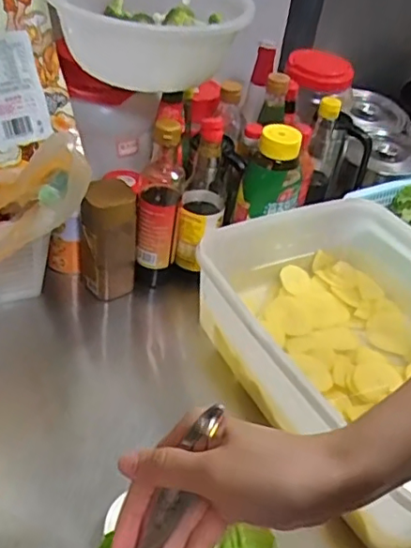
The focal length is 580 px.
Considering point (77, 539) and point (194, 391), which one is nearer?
point (77, 539)

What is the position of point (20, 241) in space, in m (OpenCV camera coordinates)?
(-0.211, -0.036, 0.661)

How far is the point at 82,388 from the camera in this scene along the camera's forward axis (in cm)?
93.2

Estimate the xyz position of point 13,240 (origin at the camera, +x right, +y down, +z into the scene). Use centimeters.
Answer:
(-21.8, -3.7, 66.0)

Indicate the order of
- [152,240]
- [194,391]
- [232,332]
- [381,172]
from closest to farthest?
1. [232,332]
2. [152,240]
3. [194,391]
4. [381,172]

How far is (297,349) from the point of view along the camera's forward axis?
0.774 m

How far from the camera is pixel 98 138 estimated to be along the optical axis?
2.908ft

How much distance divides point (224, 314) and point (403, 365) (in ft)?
0.882

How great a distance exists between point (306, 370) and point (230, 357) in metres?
0.101

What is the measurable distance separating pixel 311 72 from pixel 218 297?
78.1cm

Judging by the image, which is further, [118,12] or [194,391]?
[194,391]

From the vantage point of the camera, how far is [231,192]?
3.188 ft

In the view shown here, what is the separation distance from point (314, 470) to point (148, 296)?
26.05 inches

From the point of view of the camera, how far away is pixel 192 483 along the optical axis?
27.9cm

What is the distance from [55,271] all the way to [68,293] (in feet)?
0.143

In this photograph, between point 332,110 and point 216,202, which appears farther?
point 332,110

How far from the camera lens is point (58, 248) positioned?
34.91 inches

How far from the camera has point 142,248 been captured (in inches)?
34.68

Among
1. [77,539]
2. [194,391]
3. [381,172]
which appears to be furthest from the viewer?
[381,172]

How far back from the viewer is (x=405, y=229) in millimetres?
889

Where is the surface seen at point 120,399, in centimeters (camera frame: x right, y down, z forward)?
(-14.1, 20.8, 95.1)

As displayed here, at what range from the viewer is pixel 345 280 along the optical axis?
0.938 m

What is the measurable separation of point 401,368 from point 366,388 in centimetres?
8.2
